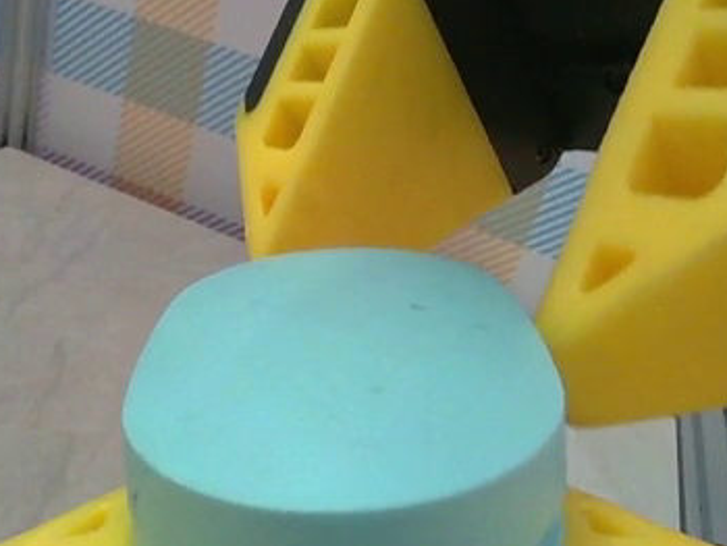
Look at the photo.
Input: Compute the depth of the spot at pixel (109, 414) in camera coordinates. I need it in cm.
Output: That's 54.1 centimeters.
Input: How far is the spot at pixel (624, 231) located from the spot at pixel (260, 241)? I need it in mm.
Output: Approximately 59 millimeters.
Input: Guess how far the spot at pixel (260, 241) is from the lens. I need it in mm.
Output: Its depth is about 127 millimeters.
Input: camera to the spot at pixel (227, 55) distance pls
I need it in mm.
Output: 787 millimeters, roughly.
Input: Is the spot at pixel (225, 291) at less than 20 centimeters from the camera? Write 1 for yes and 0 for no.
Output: 1
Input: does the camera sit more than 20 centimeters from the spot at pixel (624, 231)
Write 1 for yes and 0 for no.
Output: 0
